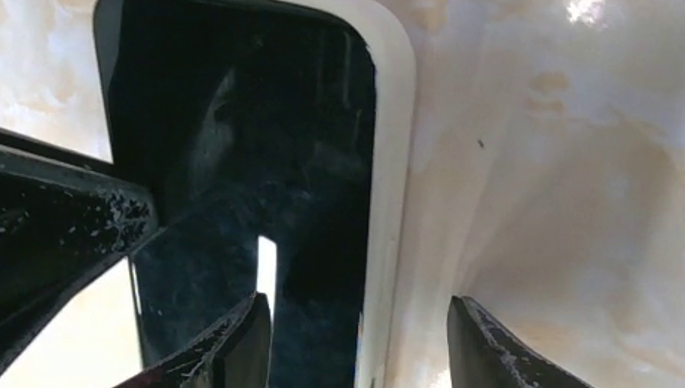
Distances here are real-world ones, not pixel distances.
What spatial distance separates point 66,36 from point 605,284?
0.149m

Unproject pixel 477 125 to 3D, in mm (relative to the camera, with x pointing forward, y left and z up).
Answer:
(133, -28, 14)

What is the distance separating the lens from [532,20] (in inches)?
4.75

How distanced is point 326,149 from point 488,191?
0.036 metres

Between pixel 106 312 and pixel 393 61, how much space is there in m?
0.137

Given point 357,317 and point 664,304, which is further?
point 357,317

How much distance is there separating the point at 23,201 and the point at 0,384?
0.170 metres

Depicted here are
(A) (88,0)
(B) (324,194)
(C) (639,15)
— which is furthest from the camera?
(A) (88,0)

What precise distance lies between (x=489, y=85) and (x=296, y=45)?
0.128 feet

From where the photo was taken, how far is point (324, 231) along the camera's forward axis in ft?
0.465

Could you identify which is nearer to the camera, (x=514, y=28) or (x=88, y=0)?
(x=514, y=28)

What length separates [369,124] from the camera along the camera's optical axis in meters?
0.126

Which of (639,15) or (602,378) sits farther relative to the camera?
(602,378)

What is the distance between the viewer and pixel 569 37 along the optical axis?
119mm

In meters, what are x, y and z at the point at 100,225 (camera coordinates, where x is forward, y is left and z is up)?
(0.145, 0.053, -0.007)

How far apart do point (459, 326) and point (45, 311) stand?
0.281 feet

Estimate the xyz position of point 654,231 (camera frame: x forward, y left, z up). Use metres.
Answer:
(0.123, -0.062, -0.007)

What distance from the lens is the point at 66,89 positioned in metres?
0.184

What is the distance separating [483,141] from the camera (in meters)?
0.133

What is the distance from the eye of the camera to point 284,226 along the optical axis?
146mm

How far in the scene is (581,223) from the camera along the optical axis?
12.9 centimetres

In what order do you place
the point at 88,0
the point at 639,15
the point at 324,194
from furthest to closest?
the point at 88,0
the point at 324,194
the point at 639,15

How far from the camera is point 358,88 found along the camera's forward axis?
0.409 ft
